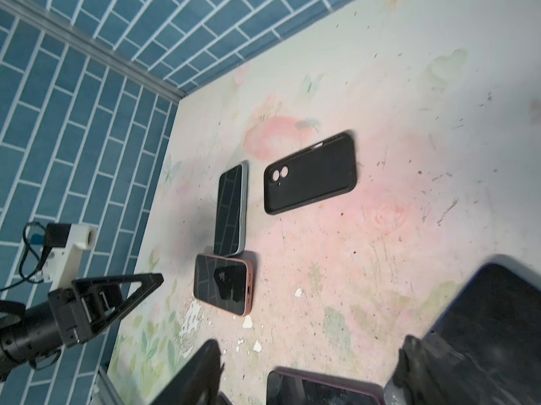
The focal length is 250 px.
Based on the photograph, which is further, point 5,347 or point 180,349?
point 180,349

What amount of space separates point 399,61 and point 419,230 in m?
0.195

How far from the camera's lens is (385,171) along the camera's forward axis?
0.879 feet

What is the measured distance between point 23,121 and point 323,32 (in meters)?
0.666

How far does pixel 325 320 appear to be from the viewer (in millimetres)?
279

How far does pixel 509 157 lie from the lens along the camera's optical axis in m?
0.188

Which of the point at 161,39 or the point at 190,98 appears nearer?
the point at 161,39

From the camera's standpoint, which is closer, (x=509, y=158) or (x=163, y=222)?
(x=509, y=158)

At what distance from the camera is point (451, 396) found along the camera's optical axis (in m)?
0.060

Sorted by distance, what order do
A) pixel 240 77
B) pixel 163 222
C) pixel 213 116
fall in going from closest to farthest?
pixel 240 77 < pixel 213 116 < pixel 163 222

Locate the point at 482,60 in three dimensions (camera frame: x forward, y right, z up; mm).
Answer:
(221, 205, 129)

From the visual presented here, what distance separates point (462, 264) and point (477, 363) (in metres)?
0.070

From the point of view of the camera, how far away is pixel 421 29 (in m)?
0.277

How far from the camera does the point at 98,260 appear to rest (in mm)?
726

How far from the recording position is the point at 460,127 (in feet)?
0.728

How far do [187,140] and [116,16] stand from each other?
268 millimetres

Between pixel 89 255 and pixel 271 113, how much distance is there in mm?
590

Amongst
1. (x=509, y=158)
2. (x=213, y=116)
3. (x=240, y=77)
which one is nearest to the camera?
(x=509, y=158)

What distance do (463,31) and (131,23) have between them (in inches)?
25.50

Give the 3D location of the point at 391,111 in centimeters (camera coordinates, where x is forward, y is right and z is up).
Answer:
(28.1, 14.1, 9.9)

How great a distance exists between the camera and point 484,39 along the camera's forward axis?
8.86 inches

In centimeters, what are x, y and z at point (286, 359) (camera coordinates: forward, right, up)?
(30.5, 2.1, -17.7)

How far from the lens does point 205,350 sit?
0.089 metres
